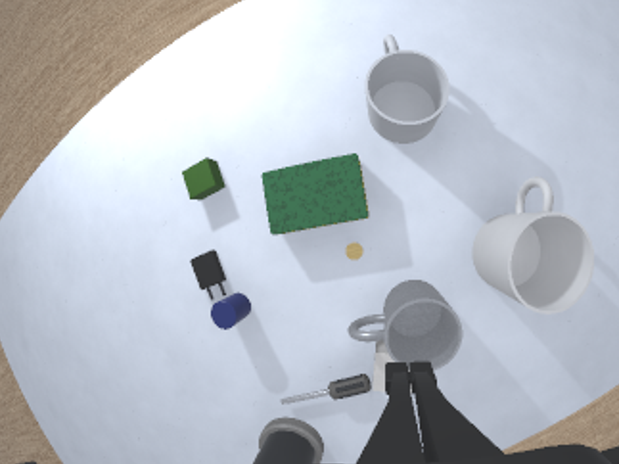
| camera range to the sponge located at <315, 194> (centimeters) | 35.2 |
| measured depth of the cylinder located at <230, 311> (centimeters) | 36.4 |
| the coin located at <353, 252> depth (centimeters) | 37.9 |
| distance from the sponge located at <315, 194> to the charger located at <207, 271> (centimeters) | 16.5 |
| the spot at <278, 45> observed depth (centimeters) | 39.5 |
| the charger located at <207, 271> range from camera (centimeters) | 40.4 |
| the spot at <313, 236> range from camera (centimeters) | 39.0 |
